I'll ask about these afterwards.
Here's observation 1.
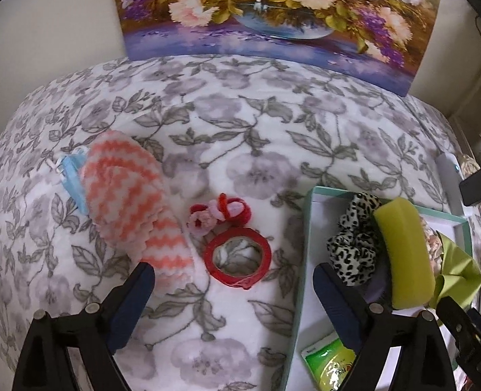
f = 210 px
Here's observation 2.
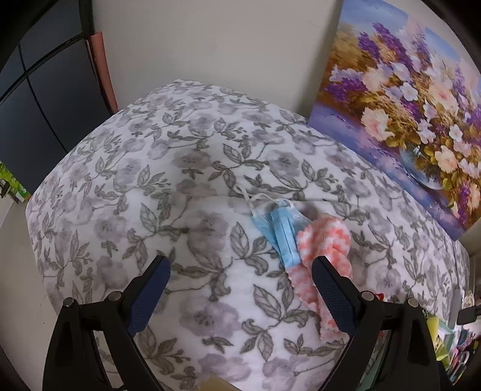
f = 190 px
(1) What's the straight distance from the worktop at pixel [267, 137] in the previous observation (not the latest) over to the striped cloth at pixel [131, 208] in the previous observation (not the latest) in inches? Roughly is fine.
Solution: 7 in
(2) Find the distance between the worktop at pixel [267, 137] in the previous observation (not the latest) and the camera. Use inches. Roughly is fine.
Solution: 10 in
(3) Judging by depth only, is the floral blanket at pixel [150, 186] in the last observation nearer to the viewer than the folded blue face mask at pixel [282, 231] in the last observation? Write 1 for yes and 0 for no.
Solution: 0
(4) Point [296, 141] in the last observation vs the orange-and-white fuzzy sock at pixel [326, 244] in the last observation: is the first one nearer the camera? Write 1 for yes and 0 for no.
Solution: 0
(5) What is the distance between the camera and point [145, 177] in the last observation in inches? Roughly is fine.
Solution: 12 in
